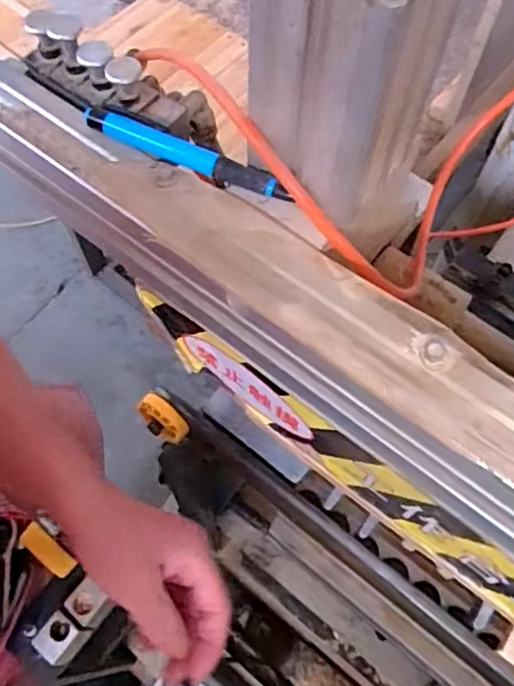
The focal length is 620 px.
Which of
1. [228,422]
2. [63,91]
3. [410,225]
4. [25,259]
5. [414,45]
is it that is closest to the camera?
[414,45]

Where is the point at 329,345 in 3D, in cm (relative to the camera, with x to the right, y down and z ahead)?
(3.2, 0.1, 27.8)

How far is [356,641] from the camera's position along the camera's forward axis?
0.843 meters

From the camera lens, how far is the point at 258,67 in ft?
0.852

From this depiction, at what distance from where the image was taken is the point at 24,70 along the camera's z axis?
1.107 ft

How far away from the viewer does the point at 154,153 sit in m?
0.315

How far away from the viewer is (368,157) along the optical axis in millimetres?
271

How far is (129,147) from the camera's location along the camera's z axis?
315 mm

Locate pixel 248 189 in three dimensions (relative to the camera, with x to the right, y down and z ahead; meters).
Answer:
(-0.004, -0.078, 0.308)

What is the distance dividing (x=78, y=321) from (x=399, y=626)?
1.214 meters

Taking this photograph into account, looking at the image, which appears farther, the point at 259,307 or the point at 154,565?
the point at 154,565

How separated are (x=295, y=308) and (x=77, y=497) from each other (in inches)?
7.90

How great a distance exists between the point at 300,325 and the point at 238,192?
7.8cm

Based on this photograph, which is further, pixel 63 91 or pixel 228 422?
pixel 228 422

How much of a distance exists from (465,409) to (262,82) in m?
0.166

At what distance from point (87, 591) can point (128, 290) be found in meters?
1.105

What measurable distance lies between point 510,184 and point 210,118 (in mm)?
643

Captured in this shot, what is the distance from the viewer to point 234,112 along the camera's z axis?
0.286 m

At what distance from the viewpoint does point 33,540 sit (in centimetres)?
48.2

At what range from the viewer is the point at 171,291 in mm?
362

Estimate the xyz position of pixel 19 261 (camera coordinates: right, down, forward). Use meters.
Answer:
(-0.624, -0.216, 1.594)

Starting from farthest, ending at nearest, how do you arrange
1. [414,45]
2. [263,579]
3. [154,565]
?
[263,579] → [154,565] → [414,45]

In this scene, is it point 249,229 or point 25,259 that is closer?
point 249,229
